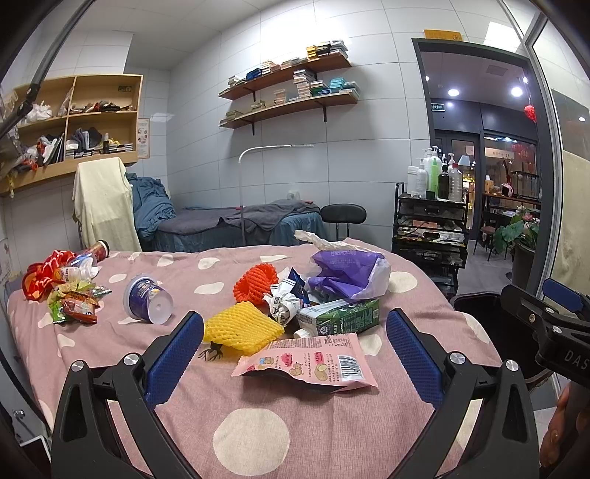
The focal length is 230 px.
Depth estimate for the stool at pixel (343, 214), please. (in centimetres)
The depth is 146.2 cm.
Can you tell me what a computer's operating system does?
It manages the computer's hardware and lets other programs run.
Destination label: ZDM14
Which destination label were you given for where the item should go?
ZDM14
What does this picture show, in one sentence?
It shows a gripper reaching toward a cloth-covered table scattered with packaging, in a tiled room with shelves and a bed.
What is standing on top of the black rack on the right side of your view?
Several bottles
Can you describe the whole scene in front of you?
A table covered with a pink cloth with pale dots holds wrappers, foam netting, a cup and other packaging. Behind it are a bed with dark covers, wall shelves full of items and a black rack of bottles. A doorway on the right leads to another room with lights on.
